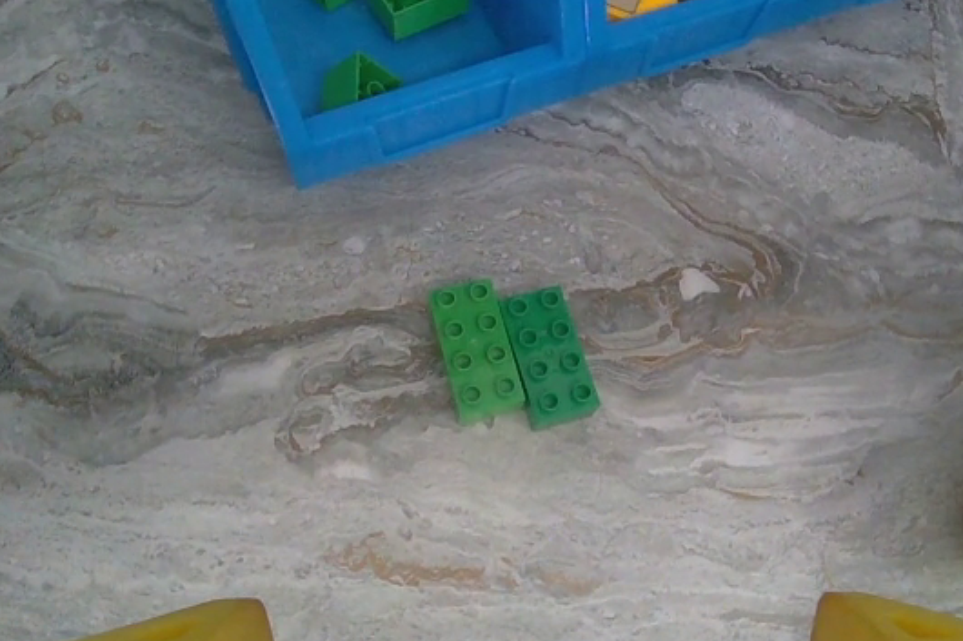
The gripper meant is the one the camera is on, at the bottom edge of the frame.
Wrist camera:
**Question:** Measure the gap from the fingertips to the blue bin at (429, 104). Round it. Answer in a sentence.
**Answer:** Distance from the claw tips to the blue bin at (429, 104) is estimated at 11 inches.

